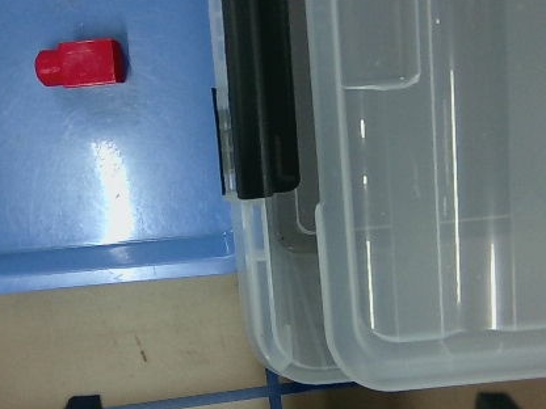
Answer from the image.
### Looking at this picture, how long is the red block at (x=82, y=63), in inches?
Around 2.4 inches.

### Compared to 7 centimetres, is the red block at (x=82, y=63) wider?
No.

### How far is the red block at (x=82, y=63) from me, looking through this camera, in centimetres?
Around 42.8 centimetres.

